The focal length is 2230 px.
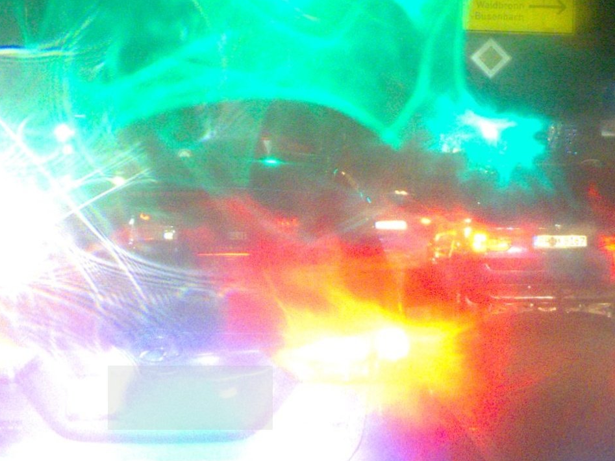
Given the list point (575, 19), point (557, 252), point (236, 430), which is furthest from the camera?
point (575, 19)

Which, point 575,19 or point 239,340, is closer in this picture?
point 239,340

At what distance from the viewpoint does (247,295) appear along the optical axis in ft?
20.2

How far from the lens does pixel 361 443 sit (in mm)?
6162

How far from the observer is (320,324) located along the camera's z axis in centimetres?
616

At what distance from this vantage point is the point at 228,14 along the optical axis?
610 centimetres

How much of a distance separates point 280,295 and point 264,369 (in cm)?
21

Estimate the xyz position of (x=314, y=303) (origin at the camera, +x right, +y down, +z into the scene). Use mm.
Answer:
(19, 199, 6129)

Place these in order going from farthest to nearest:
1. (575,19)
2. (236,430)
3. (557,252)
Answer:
1. (575,19)
2. (557,252)
3. (236,430)

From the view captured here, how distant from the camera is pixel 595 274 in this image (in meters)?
21.1

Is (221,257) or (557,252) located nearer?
(221,257)

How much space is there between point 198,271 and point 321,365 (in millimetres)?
428

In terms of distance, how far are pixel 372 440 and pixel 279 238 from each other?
0.62 meters

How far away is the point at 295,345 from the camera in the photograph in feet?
20.2

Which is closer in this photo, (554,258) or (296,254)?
(296,254)

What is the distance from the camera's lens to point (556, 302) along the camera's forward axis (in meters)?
21.1

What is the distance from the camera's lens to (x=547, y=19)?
1703 inches

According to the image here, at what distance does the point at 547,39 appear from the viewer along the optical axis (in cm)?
4336

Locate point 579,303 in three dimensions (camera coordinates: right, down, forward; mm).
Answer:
(2581, 690, 21067)

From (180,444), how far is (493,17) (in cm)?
3764

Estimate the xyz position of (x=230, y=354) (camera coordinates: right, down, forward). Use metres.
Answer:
(-0.21, 0.34, 6.18)

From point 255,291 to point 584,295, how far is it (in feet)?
49.7

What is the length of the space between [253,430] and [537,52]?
3772 centimetres
